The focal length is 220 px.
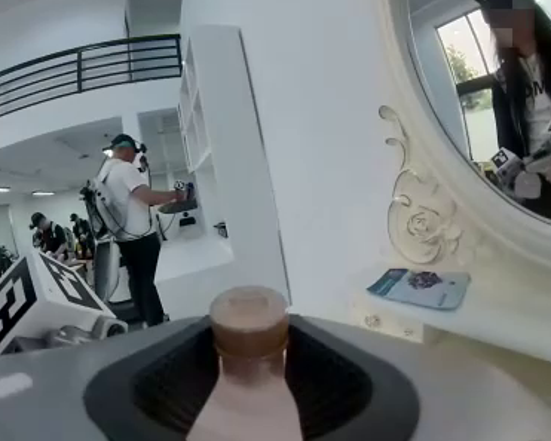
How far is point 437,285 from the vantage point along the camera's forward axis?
1.092 feet

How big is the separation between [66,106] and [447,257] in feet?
13.646

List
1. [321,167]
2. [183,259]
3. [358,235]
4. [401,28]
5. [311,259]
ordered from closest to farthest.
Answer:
[401,28] < [358,235] < [321,167] < [311,259] < [183,259]

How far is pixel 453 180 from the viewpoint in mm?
303

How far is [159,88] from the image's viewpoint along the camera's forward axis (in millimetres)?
2693

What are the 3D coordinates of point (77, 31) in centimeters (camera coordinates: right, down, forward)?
(-326.8, -316.2, 213.0)

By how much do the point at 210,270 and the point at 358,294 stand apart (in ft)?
2.434

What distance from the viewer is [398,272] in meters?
0.416

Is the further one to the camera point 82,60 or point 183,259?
point 82,60

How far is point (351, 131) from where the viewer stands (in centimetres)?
48.7

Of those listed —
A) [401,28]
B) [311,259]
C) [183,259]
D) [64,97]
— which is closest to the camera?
[401,28]

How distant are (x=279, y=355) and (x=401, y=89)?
429 mm

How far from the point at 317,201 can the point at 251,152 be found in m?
0.458

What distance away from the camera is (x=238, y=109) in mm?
954

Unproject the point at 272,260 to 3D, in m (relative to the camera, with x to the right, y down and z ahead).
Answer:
(-0.013, 0.199, 1.104)

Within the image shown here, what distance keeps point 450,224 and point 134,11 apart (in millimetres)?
5252

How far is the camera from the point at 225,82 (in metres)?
0.915

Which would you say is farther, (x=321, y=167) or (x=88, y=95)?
(x=88, y=95)

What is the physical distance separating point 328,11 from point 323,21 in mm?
34

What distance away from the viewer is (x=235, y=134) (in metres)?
0.962

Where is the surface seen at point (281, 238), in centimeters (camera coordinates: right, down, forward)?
(2.9, 8.7, 108.4)

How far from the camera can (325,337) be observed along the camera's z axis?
0.283 ft
